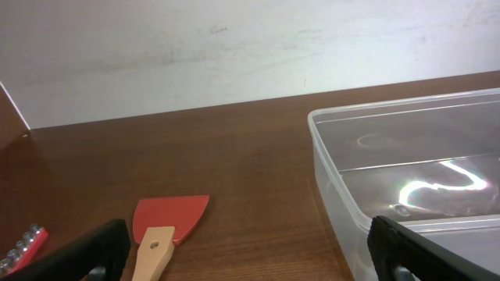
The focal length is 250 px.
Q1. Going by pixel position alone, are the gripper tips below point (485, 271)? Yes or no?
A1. No

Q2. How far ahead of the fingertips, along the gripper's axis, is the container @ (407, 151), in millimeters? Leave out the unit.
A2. 239

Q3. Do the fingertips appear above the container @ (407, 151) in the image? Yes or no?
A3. No

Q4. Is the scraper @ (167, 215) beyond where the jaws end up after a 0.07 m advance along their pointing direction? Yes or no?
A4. Yes

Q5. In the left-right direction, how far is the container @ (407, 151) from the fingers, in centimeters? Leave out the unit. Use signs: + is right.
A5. 21.8

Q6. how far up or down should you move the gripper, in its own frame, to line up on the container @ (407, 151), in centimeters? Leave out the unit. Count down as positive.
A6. 9.5

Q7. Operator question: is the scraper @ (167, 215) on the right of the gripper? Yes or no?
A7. No

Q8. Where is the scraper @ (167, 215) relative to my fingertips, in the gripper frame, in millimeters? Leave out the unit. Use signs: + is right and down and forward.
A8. -103, 148, 169

